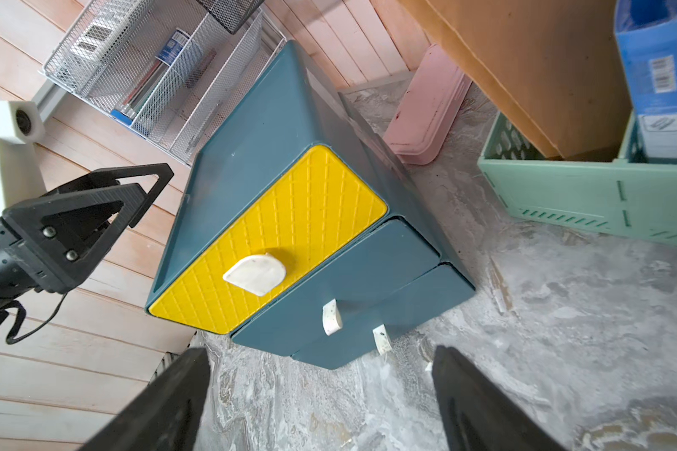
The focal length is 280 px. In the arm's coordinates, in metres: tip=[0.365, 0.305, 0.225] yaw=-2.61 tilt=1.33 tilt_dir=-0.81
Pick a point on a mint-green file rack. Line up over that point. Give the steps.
Mint-green file rack: at (570, 187)
Where the gripper would land: (520, 434)
Error right in the picture ≈ 0.104 m
Error up in the picture ≈ 0.115 m
Picture right, in the arm's axes = (cos(yaw), sin(yaw)) = (cos(-2.61), sin(-2.61)) = (-0.862, -0.507)
Picture up, in the arm's axes = (-sin(yaw), cos(yaw)) = (0.507, -0.862)
Move = error right * picture right + error up * picture up = 0.104 * (-0.862, -0.507) + 0.115 * (0.507, -0.862) = (-0.031, -0.152) m
New position = tip + move = (0.365, 0.305) + (-0.031, -0.152) = (0.334, 0.153) m
Length of the move = sqrt((-0.031)^2 + (-0.152)^2) = 0.155 m
Lined up before the move (within 0.02 m)? 0.155 >= 0.02, so no
